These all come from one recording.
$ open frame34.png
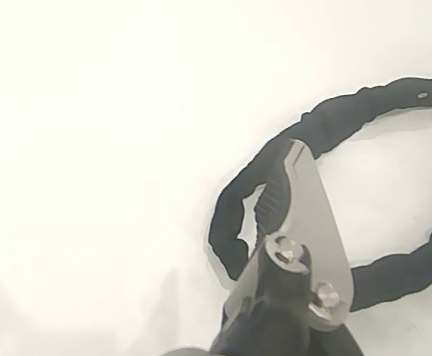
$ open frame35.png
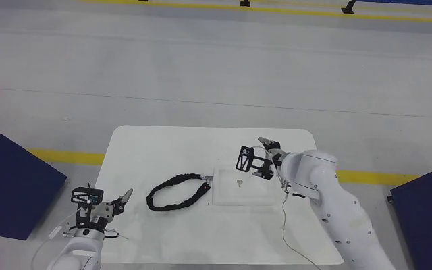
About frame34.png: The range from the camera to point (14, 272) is 11.1 in.
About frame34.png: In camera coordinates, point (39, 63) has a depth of 14.8 in.
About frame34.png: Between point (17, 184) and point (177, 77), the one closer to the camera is point (17, 184).
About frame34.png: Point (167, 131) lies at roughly 14.0 in from the camera.
